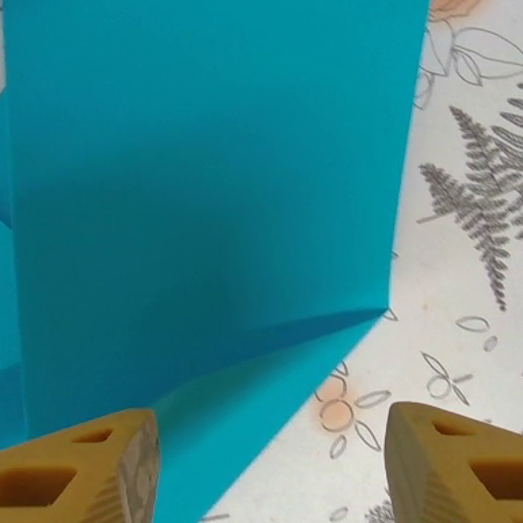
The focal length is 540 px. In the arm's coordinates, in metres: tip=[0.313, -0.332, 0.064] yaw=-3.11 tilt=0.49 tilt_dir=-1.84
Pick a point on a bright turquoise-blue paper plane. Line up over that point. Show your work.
Bright turquoise-blue paper plane: pixel (178, 178)
Spot straight below the gripper: (243, 368)
Gap right in the image: about -0.016 m
Gap up in the image: about 0.050 m
Image right, in the arm's axes = (cos(yaw), sin(yaw)) = (cos(-3.11), sin(-3.11)) = (-1.000, -0.032)
Image up, in the arm's axes = (-sin(yaw), cos(yaw)) = (0.032, -1.000)
Move = gap right * image right + gap up * image up = -0.016 * (-1.000, -0.032) + 0.050 * (0.032, -1.000) = (0.018, -0.049) m
Goal = tip + move = (0.313, -0.332) + (0.018, -0.049) = (0.331, -0.381) m
Distance to move = sqrt(0.018^2 + (-0.049)^2) = 0.052 m
Lined up already (within 0.02 m)? 0.052 >= 0.02, so no
